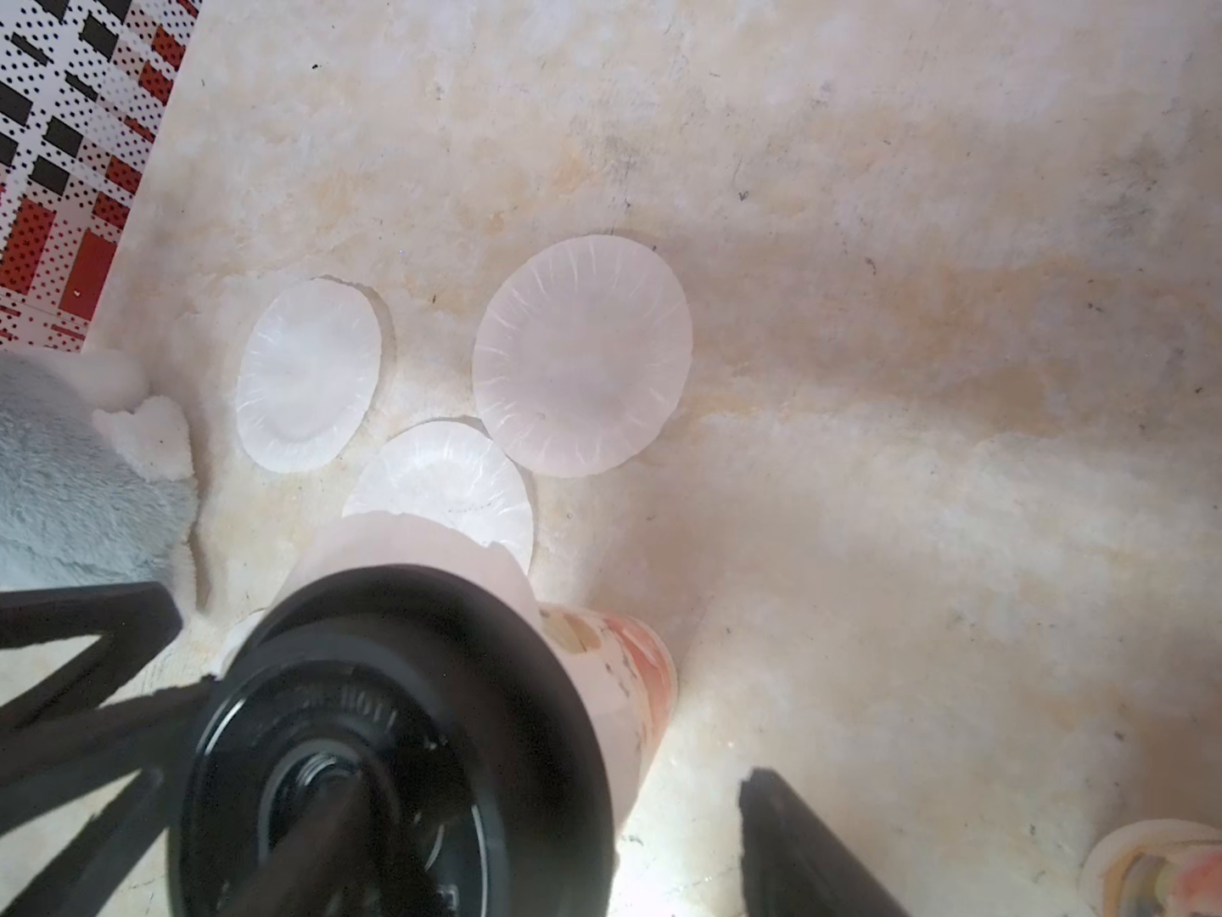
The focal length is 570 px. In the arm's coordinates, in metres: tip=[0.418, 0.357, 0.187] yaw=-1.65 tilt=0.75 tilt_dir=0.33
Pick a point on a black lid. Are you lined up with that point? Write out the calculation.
Black lid: pixel (546, 799)
Spot straight below the gripper: (553, 826)
Gap right in the image ≈ 0.002 m
Gap up in the image ≈ 0.006 m
Image right, in the arm's axes = (cos(yaw), sin(yaw)) = (cos(-1.65), sin(-1.65)) = (-0.079, -0.997)
Image up, in the arm's axes = (-sin(yaw), cos(yaw)) = (0.997, -0.079)
Move = gap right × image right + gap up × image up = 0.002 × (-0.079, -0.997) + 0.006 × (0.997, -0.079) = (0.006, -0.002) m
Target = tip + move = (0.418, 0.357) + (0.006, -0.002) = (0.424, 0.355) m
Length of the move = √(0.006² + (-0.002)²) = 0.006 m
Lined up (within 0.02 m)? 0.006 < 0.02, so yes
